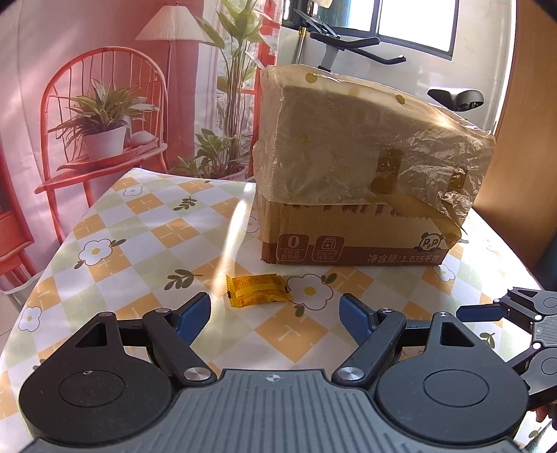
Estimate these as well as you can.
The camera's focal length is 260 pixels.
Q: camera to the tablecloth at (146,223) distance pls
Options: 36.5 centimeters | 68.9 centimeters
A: 36.5 centimeters
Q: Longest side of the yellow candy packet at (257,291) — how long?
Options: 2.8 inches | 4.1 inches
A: 2.8 inches
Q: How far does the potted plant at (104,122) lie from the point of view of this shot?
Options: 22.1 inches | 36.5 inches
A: 22.1 inches
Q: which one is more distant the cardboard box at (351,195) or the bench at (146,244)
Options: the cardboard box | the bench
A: the bench
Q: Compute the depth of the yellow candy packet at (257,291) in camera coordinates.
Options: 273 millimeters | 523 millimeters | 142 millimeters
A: 273 millimeters
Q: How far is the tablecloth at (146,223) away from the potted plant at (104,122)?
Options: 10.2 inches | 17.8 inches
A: 17.8 inches
